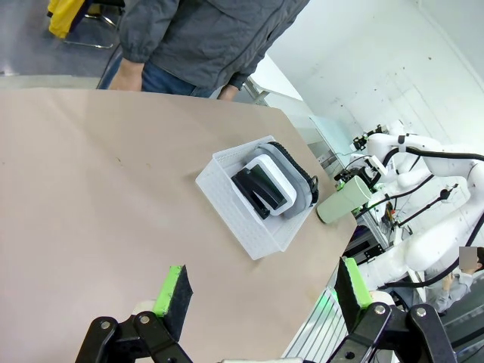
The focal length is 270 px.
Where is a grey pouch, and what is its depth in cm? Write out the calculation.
Pixel: (305, 184)
Endpoints: (262, 144), (308, 207)
Size in the image = sqrt((308 - 262)^2 + (207 - 144)^2) = 78 px
True size ≈ 18.3 cm
Depth = focal length * true size / size in the image = 270 * 18.3 / 78 = 63.3 cm
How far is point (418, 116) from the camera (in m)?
2.857
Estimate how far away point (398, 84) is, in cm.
292.8
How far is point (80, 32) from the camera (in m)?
1.714
